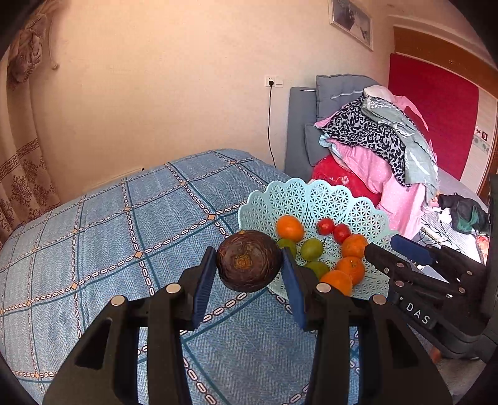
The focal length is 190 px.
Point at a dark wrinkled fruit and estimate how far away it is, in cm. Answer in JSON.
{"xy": [248, 258], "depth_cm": 10.8}
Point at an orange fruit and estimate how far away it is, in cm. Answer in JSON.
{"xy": [339, 280], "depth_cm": 14.7}
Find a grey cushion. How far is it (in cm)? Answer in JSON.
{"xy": [315, 151], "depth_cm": 136.7}
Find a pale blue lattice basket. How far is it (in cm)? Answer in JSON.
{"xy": [310, 203], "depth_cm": 29.5}
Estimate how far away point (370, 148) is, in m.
0.978
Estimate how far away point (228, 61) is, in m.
0.934
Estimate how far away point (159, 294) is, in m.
0.071
